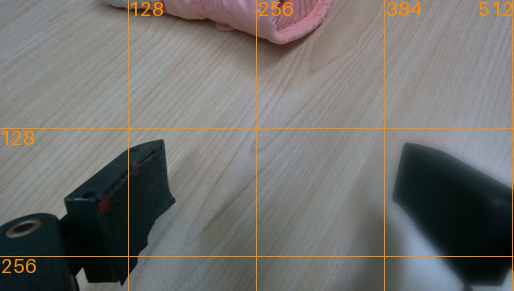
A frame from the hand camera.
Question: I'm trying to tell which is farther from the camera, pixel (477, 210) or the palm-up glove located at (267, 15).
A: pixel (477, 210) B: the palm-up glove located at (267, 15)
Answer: B: the palm-up glove located at (267, 15)

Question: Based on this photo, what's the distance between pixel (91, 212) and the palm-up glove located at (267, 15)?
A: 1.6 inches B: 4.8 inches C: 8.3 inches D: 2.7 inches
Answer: B: 4.8 inches

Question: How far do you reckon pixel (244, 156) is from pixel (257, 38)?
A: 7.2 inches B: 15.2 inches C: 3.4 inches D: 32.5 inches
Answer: C: 3.4 inches

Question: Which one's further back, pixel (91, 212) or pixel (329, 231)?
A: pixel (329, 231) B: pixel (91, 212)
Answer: A: pixel (329, 231)

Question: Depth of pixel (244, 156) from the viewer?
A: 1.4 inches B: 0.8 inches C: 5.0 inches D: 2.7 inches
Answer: C: 5.0 inches

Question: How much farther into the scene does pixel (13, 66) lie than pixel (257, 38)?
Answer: 1.1 inches

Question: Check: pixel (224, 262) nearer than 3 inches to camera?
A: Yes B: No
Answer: B: No

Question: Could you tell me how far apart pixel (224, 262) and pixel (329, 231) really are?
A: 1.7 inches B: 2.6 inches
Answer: A: 1.7 inches

